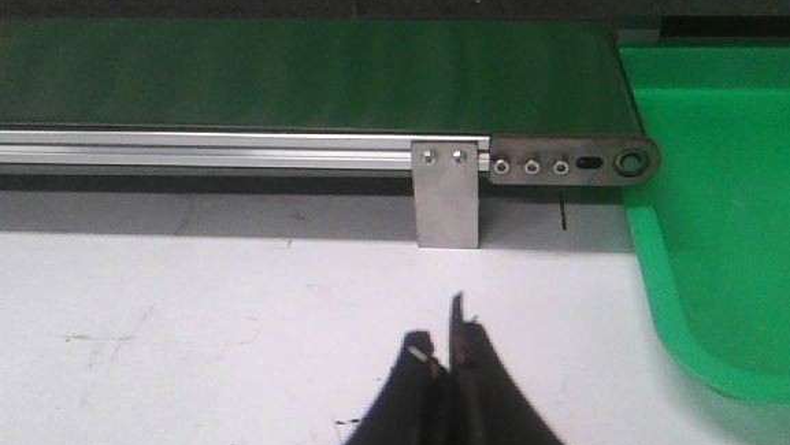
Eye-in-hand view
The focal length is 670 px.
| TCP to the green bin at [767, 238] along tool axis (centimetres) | 24 |
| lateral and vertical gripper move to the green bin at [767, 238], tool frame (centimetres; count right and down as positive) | [18, 8] |
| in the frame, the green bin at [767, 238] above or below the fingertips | above |
